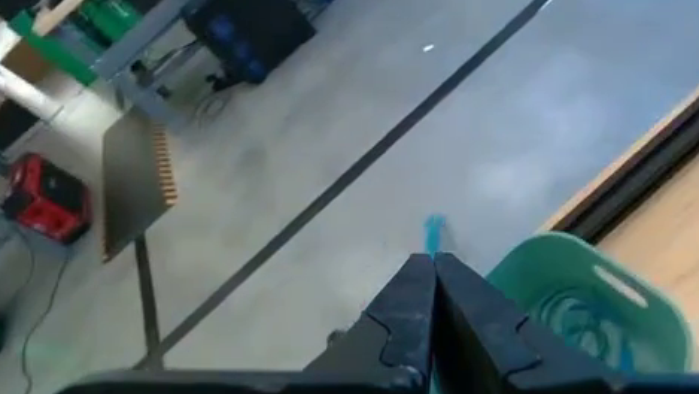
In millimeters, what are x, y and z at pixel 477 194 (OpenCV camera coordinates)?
(382, -7, 1409)

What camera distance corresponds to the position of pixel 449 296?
8.2cm

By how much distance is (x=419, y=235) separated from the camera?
4.762 feet

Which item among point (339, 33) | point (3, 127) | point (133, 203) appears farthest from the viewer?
point (3, 127)

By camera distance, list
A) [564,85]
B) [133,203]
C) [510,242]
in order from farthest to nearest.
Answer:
[133,203]
[564,85]
[510,242]

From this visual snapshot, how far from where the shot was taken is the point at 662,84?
125.7 centimetres

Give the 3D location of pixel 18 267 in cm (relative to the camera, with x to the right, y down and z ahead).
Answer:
(-189.7, 40.7, 293.2)

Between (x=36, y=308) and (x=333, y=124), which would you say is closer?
(x=333, y=124)

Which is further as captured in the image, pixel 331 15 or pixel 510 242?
pixel 331 15

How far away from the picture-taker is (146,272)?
2192 millimetres

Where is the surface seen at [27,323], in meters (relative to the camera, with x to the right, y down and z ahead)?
(-1.609, 0.632, 2.556)

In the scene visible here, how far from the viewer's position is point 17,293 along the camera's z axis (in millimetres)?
2813

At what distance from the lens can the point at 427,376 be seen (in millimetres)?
60

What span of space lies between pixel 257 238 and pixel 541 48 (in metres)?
1.240

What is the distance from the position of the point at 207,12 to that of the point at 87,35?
734 mm

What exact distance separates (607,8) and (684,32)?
0.929 feet

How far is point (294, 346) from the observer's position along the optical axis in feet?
4.879

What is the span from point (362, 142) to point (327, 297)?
625 mm

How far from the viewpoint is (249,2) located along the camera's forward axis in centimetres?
239.5

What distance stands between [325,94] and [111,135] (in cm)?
193.3

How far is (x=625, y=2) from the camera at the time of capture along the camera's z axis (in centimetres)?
149.2

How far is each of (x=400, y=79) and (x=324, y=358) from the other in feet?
6.394

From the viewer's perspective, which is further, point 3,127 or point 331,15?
point 3,127
